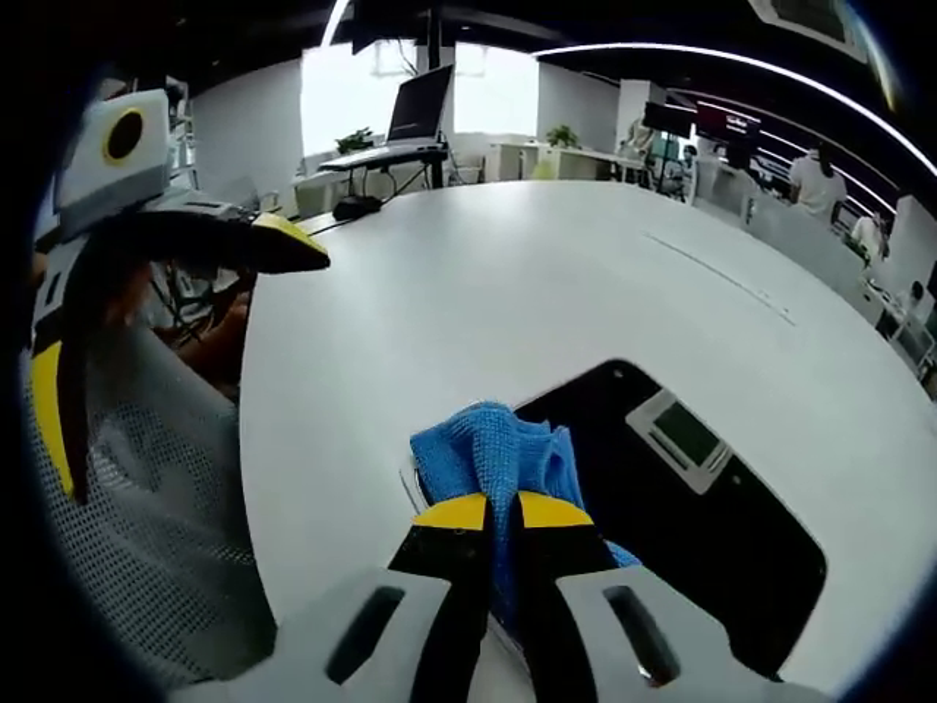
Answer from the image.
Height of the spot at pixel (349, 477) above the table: 0.0 cm
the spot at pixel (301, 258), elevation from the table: 8.9 cm
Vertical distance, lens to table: 13.9 cm
